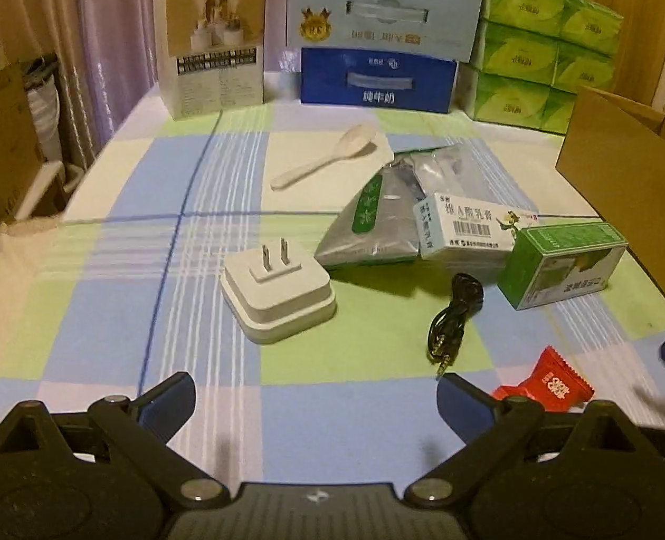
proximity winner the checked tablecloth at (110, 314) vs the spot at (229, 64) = checked tablecloth at (110, 314)
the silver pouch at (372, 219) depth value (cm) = 28.4
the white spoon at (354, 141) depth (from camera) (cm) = 42.4
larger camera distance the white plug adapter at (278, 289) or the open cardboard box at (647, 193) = open cardboard box
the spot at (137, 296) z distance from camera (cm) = 25.3
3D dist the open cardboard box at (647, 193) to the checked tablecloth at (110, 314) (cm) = 49.7
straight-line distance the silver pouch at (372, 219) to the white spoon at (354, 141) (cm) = 17.6
